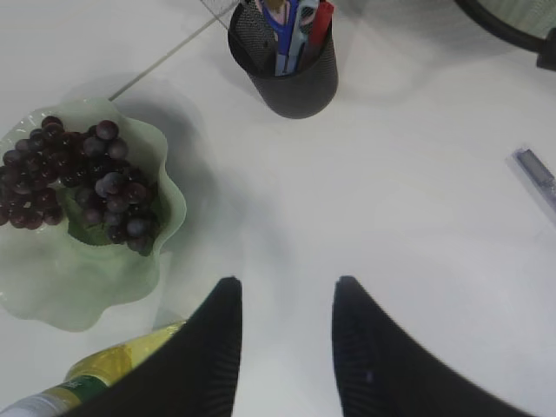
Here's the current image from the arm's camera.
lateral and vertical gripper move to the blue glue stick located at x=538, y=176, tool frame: Right 0.221 meters; down 0.047 meters.
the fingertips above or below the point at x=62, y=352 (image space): Above.
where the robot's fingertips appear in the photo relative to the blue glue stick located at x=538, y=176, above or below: Below.
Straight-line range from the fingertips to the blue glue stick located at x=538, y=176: 0.340 meters.
